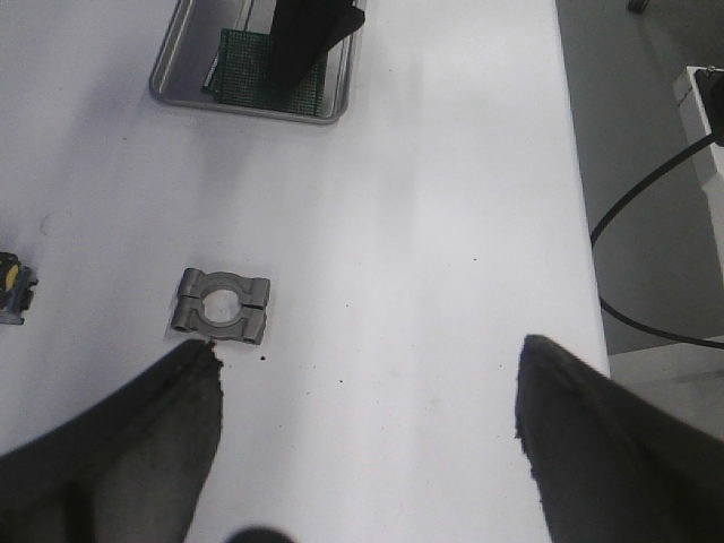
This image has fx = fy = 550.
Now determine: the spot at 222,169 or the spot at 144,332, which is farther from the camera? Answer: The spot at 222,169
Now determine: the spot at 267,460 or the spot at 657,51, which is farther from the camera? Answer: The spot at 657,51
Now determine: the spot at 404,427 or the spot at 429,139, which is farther from the camera? Answer: The spot at 429,139
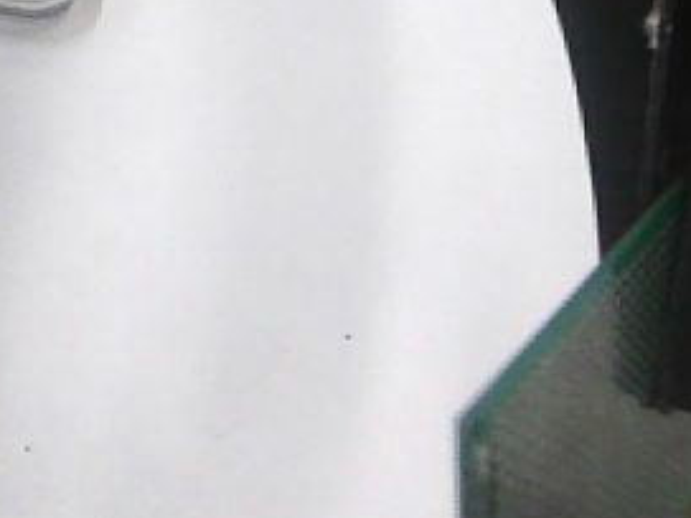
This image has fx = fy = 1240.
Now determine: the spot at 598,52 or the spot at 499,270, which is farther from the camera? Answer: The spot at 499,270
Now determine: the spot at 605,184 or the spot at 49,11, which is farther from the camera? Answer: The spot at 49,11
Now determine: the spot at 306,303 or the spot at 621,250, which is farther from the camera? Answer: The spot at 306,303
